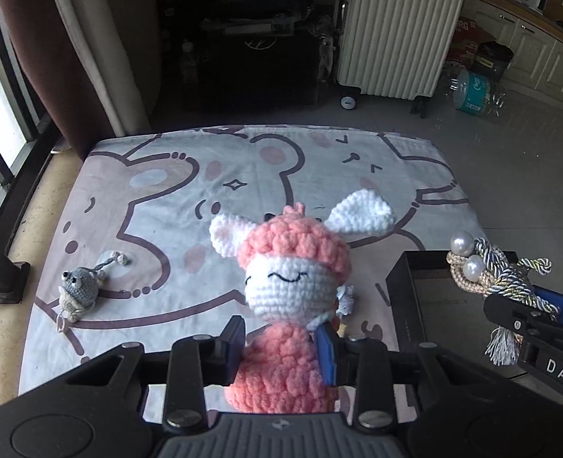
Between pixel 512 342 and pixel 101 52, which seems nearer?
pixel 512 342

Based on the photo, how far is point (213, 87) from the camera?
842mm

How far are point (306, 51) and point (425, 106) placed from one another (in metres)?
0.485

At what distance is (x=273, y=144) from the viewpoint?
57.7 centimetres

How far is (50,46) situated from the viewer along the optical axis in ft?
1.136

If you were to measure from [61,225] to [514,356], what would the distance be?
0.615 meters

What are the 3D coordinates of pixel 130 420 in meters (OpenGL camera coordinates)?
(-0.032, -0.040, -0.054)

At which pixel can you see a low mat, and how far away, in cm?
[159,192], 50.1 cm

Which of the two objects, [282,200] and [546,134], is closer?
[282,200]

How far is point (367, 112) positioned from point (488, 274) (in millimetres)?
930

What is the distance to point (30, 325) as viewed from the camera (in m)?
0.359

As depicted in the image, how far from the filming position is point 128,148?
560 mm

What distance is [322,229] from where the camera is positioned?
0.457 ft

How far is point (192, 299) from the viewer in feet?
1.276

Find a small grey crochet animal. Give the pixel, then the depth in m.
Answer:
(79,290), 0.345 m

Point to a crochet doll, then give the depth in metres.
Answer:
(294, 275), 0.129 metres

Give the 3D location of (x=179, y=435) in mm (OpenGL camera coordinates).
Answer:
(-21, -42, -54)

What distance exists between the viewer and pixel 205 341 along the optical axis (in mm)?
103

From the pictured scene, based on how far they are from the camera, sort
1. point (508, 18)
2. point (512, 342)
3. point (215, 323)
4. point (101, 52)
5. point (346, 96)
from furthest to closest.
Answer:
point (508, 18) → point (346, 96) → point (101, 52) → point (215, 323) → point (512, 342)

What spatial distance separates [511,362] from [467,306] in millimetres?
277
